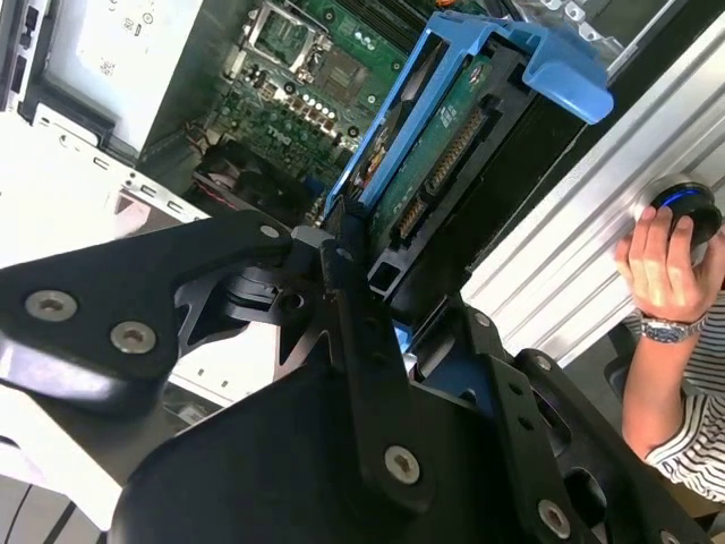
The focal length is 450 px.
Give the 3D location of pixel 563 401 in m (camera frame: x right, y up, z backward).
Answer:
(0.048, -0.031, -0.106)

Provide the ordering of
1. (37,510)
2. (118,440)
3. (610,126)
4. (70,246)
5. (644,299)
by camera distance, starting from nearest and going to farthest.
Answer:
(118,440) → (610,126) → (644,299) → (70,246) → (37,510)

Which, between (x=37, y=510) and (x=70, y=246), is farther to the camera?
(x=37, y=510)

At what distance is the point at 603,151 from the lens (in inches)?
18.37

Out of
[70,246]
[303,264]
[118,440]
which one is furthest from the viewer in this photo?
[70,246]

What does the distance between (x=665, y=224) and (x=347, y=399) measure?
49.3 cm

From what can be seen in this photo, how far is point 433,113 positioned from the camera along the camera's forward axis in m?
0.141

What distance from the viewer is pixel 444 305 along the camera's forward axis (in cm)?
13.2

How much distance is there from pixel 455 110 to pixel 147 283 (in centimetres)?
9.2

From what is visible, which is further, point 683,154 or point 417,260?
point 683,154

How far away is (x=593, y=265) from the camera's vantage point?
21.10 inches

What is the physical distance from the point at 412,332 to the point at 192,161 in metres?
0.326

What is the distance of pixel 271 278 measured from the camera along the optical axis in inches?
4.31

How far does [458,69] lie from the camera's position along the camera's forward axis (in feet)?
0.441

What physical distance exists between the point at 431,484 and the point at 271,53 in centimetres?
43.6

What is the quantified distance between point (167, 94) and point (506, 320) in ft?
1.526

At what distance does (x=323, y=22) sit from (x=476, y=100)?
1.150 ft

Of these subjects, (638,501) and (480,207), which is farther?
(480,207)

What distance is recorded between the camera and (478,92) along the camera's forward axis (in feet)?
0.375

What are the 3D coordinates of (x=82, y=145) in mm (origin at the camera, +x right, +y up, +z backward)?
(-201, 90, -321)

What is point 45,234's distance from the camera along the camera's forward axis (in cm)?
56.7

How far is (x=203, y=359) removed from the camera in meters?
0.663

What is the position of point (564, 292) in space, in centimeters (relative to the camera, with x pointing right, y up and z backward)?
(25.5, -2.9, -55.9)
